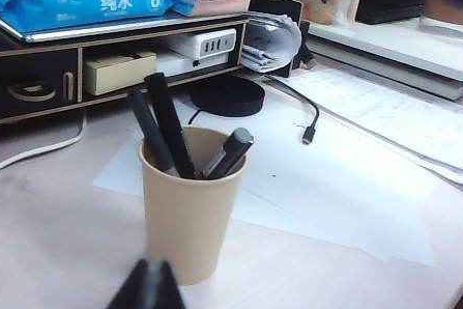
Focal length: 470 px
* **the black marker at (156, 83) along-axis offset from fingertips (metres):** 0.22
* **distance, fingertips to the cup at (186, 211) (metres):** 0.20
